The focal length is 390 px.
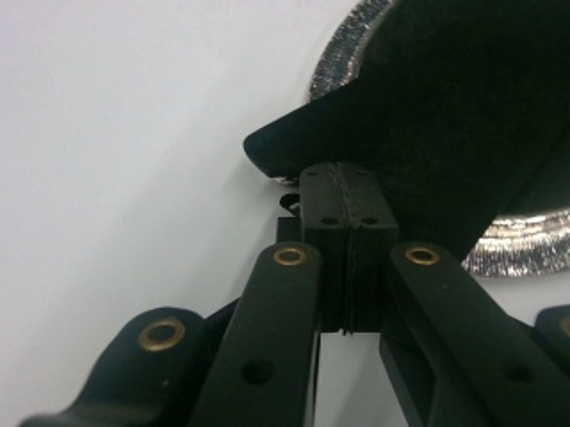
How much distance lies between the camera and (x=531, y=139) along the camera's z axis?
11.1cm

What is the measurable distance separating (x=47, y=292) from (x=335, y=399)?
0.299 ft

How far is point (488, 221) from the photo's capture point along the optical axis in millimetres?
102

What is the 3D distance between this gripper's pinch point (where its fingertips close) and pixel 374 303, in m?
0.03

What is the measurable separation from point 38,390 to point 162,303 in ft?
0.13

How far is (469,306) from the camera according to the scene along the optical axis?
0.06 m

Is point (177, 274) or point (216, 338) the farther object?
point (177, 274)

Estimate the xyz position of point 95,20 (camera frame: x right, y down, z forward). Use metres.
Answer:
(-0.082, -0.084, 0.171)

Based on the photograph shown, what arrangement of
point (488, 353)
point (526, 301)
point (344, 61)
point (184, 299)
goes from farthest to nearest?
1. point (344, 61)
2. point (184, 299)
3. point (526, 301)
4. point (488, 353)

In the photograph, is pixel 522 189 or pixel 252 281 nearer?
pixel 252 281

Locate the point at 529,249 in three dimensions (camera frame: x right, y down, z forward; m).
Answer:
(0.064, 0.010, 0.096)

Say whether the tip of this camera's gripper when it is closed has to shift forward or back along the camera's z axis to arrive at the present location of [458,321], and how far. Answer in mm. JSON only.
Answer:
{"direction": "back", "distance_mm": 54}

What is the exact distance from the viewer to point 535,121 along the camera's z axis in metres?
0.11

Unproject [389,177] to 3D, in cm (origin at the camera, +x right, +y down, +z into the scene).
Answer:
(3.2, -1.1, 11.5)

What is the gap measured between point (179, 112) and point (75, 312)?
0.07 meters

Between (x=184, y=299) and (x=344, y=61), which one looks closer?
(x=184, y=299)

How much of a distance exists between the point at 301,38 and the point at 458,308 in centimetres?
12.9

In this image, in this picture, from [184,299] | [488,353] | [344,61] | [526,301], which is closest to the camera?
[488,353]

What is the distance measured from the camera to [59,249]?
126 mm

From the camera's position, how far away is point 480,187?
0.11m

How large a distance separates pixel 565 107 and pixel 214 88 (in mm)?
120

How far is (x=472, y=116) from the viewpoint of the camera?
0.12 metres

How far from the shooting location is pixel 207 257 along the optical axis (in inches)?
4.74

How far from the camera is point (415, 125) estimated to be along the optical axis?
12.1 cm

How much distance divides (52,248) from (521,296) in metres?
0.14

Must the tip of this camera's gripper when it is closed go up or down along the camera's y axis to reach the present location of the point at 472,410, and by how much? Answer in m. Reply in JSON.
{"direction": "down", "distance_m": 0.018}

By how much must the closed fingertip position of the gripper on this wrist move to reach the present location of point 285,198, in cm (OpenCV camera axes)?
(-1.7, -1.1, 0.6)
